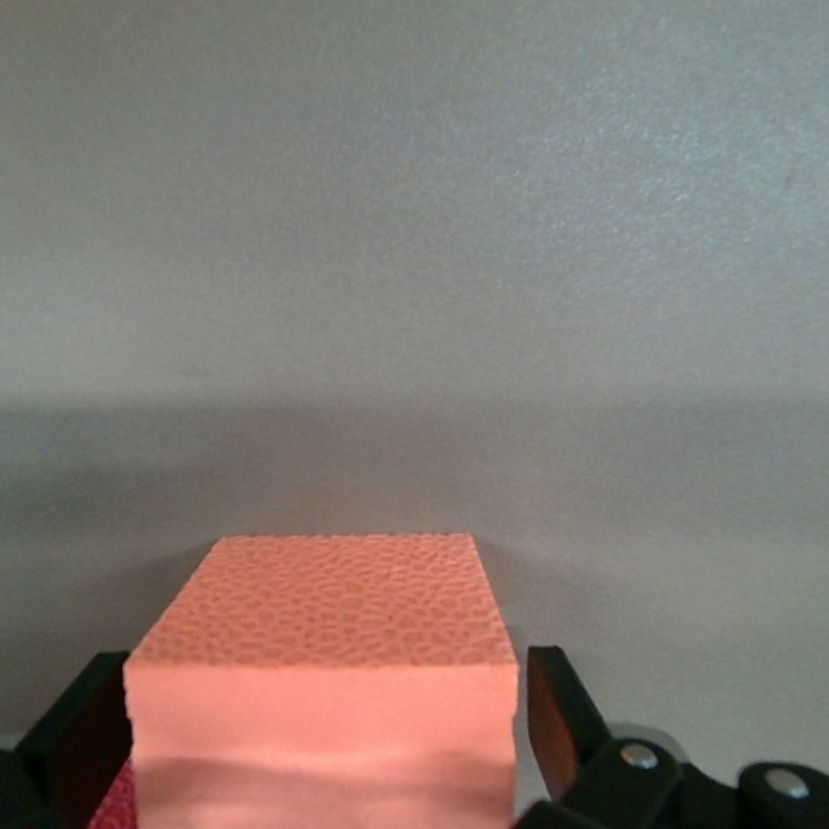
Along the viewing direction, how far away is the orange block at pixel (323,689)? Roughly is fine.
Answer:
4 inches
